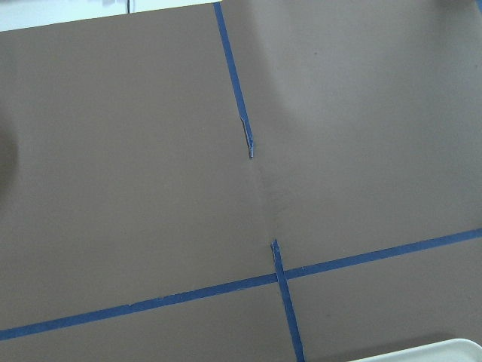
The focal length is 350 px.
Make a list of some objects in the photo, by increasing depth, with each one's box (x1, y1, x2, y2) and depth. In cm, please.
- blue tape strip: [0, 274, 276, 340], 37.9 cm
- blue tape strip: [271, 240, 305, 362], 38.2 cm
- blue tape strip: [285, 229, 482, 279], 40.7 cm

